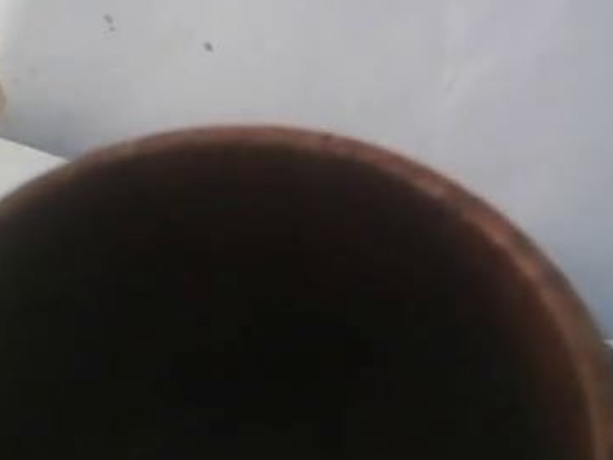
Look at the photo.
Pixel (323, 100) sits 0.495 metres from the camera.
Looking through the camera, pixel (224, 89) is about 0.521 metres away.
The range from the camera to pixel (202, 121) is 0.541 metres.
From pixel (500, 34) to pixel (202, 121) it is 0.201 metres.
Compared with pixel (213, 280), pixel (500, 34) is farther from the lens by 0.324 metres.
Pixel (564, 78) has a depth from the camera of 0.431 metres.
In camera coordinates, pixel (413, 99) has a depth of 0.471 metres.
